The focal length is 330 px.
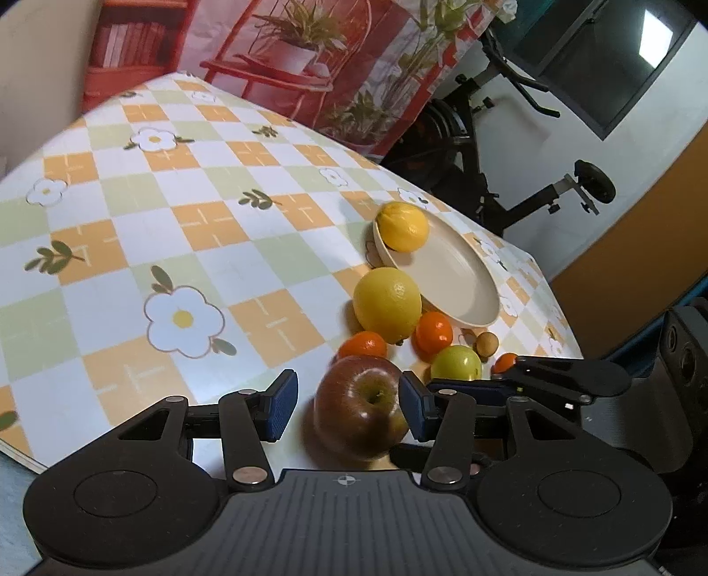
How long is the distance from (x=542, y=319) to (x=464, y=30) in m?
1.145

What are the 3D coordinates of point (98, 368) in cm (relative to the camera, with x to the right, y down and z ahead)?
(-14.6, 4.1, 15.2)

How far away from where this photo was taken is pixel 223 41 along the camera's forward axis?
1.872 feet

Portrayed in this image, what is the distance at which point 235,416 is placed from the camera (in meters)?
0.088

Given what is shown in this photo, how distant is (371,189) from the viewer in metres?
0.466

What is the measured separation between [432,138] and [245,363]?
4.672 ft

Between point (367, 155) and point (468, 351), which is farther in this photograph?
point (367, 155)

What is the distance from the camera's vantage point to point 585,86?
1062 millimetres

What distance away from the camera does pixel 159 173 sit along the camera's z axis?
0.874 ft

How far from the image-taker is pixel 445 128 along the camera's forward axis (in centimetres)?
127.6

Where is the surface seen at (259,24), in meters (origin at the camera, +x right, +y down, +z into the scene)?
(-0.213, -0.668, 0.574)

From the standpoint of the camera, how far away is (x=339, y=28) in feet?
2.298

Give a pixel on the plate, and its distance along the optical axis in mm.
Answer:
(460, 283), 417 mm

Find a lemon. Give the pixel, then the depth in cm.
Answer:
[404,226], 34.3 cm

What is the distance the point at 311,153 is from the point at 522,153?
1.359m

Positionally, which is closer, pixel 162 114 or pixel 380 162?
pixel 162 114

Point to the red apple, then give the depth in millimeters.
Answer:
[361, 407], 161 millimeters

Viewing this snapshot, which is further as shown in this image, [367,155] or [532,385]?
[367,155]

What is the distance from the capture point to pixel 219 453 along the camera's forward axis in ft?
0.537

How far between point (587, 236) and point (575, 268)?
0.605 m
